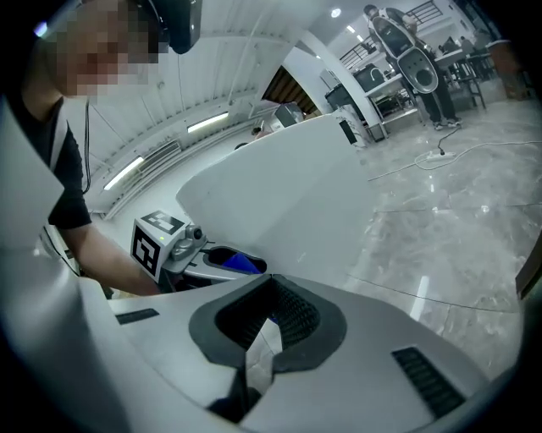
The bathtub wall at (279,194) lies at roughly 35.0cm from the camera.
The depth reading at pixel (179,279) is 13.6cm.
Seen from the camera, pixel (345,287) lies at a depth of 42.5cm.
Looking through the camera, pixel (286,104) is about 295.9cm away.
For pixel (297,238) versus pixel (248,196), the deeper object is pixel (297,238).
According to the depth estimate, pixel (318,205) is 42.0cm from the camera.
